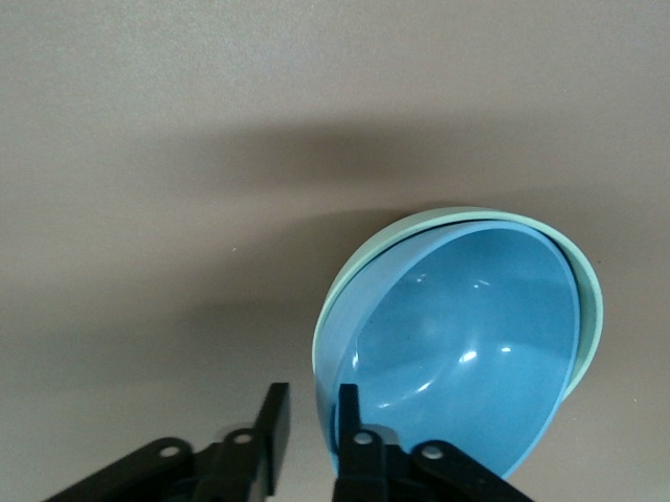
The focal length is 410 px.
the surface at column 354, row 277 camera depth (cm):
18.4
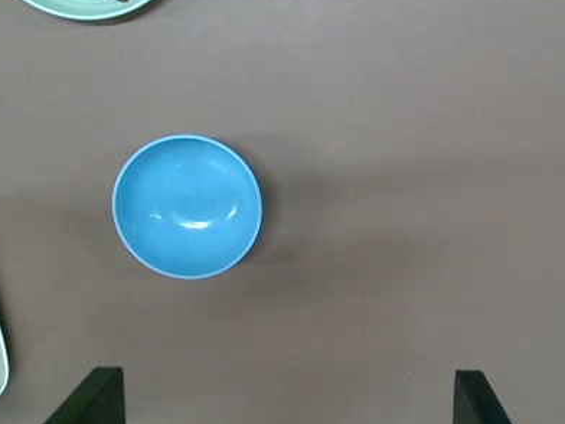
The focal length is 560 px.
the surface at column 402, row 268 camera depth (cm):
57.9
